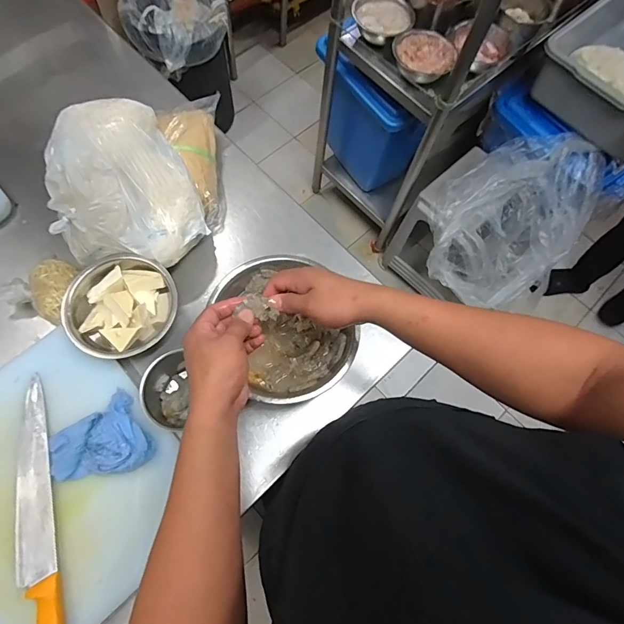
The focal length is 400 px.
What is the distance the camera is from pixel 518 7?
3.706 ft

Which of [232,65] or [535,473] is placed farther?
[232,65]

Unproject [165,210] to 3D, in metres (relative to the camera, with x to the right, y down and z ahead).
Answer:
(-0.237, -0.163, 0.645)

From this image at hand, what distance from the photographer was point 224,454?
41.5cm

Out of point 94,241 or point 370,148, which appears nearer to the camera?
point 94,241

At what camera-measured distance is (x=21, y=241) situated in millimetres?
730

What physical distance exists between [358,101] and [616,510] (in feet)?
4.378

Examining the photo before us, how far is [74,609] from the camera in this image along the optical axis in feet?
1.704

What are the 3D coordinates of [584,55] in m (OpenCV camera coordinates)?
(0.831, -0.782, 1.217)

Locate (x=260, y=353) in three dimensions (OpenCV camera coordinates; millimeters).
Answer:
(-83, 66, 634)

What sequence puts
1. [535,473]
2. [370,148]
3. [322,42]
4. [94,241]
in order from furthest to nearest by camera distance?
[370,148]
[322,42]
[94,241]
[535,473]

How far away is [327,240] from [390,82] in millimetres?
639

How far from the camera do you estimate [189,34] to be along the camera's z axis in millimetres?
1406

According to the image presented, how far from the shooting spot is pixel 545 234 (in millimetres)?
1262

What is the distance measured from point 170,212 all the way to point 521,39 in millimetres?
1100

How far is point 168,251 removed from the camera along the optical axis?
65.3 cm

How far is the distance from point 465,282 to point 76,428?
1181mm

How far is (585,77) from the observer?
3.635 feet

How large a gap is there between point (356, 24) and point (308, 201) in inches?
31.62

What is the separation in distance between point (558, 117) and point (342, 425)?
1.334m

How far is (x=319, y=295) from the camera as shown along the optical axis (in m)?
0.472

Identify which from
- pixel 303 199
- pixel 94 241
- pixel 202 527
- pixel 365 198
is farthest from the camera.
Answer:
pixel 303 199

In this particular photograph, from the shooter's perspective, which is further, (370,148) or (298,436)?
(370,148)
